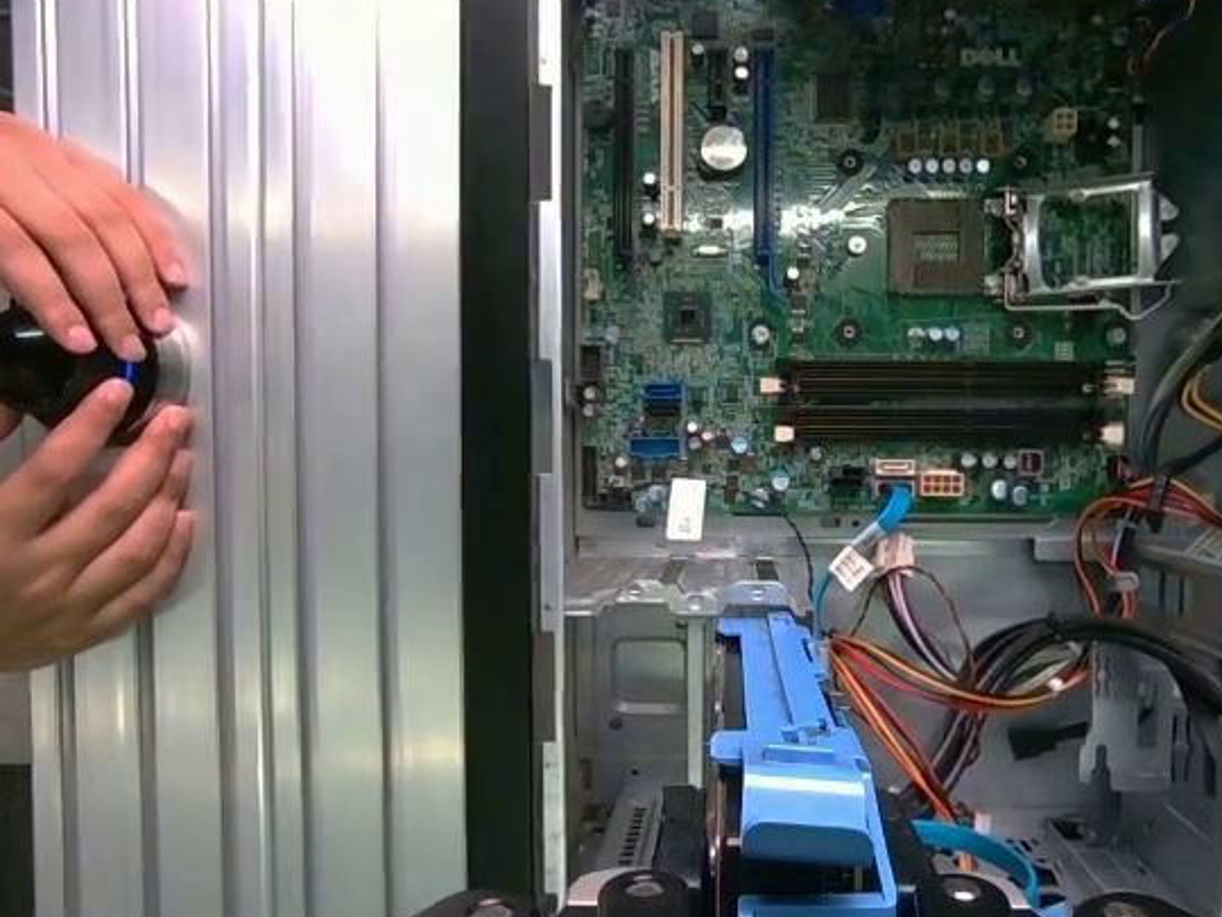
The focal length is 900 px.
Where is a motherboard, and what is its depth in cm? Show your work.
Pixel: (802, 347)
Endpoints: (851, 509), (856, 0)
Apparent size = √((856 − 851)² + (509 − 0)²) = 509 px
True size ≈ 22.2 cm
Depth = focal length × true size / apparent size = 900 × 22.2 / 509 = 39.3 cm
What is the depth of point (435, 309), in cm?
41.7
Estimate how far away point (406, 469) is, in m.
0.42
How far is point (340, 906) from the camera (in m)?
0.43
